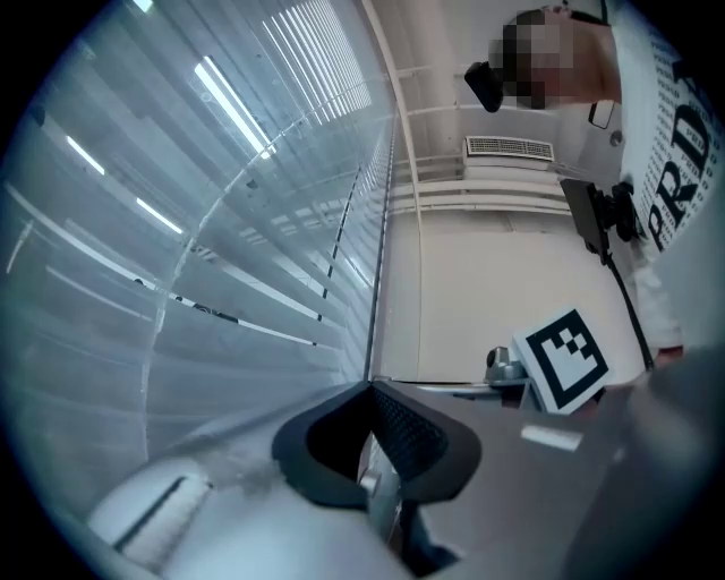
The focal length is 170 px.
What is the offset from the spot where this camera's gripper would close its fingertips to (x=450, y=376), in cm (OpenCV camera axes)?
(68.4, 64.4, 112.5)

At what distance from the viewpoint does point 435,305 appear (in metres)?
1.49

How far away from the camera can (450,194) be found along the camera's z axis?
1.57 metres

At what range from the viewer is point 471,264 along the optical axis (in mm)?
1537

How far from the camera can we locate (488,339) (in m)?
1.25

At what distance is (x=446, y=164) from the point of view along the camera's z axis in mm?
1650

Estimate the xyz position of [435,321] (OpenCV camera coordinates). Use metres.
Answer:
(0.617, 0.260, 1.440)

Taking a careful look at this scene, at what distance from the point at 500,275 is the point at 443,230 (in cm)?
78.7

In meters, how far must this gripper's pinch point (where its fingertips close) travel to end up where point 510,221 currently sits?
2.41

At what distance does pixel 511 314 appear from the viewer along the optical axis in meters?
1.25

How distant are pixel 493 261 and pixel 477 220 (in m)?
0.58

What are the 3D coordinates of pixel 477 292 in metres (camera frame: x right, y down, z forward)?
(1.033, 0.009, 1.419)

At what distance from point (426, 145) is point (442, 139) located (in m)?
0.20

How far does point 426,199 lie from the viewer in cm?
165.3

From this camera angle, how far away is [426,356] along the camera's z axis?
134.9 centimetres

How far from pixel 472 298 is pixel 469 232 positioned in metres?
0.79

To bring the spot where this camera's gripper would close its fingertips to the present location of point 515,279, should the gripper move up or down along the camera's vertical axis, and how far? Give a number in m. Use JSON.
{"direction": "up", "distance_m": 0.176}

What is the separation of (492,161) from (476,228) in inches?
29.93

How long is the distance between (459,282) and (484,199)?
959 mm

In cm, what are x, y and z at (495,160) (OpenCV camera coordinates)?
(135.2, -137.6, 125.5)

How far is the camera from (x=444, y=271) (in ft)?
5.24
